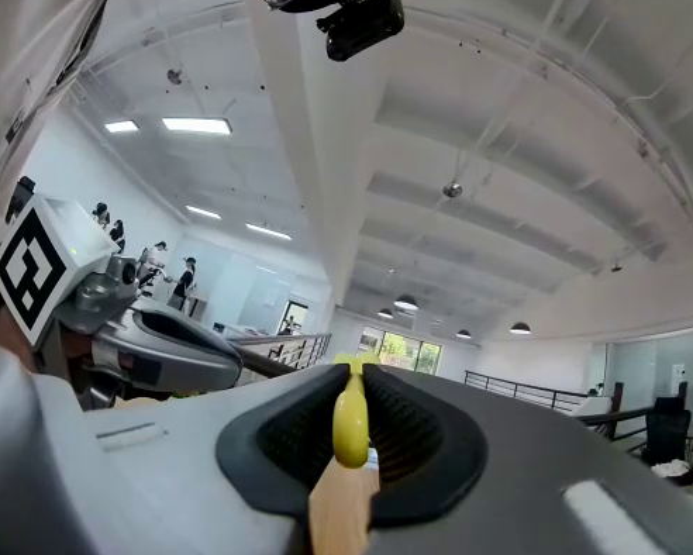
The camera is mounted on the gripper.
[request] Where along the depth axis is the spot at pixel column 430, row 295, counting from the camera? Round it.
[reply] about 6.96 m
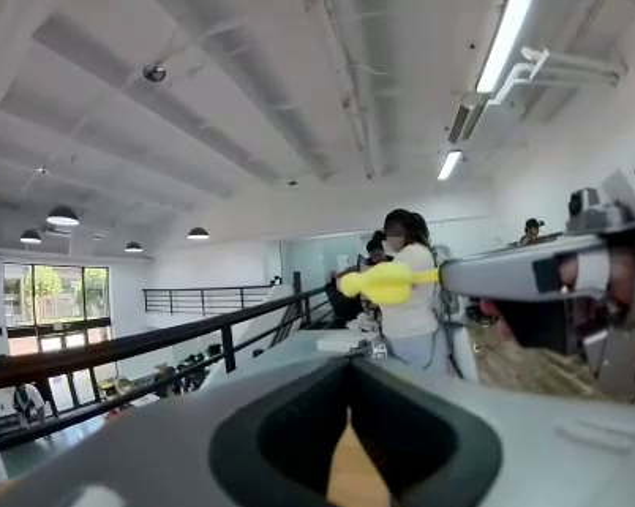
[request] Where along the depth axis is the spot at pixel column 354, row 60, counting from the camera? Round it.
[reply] about 2.27 m
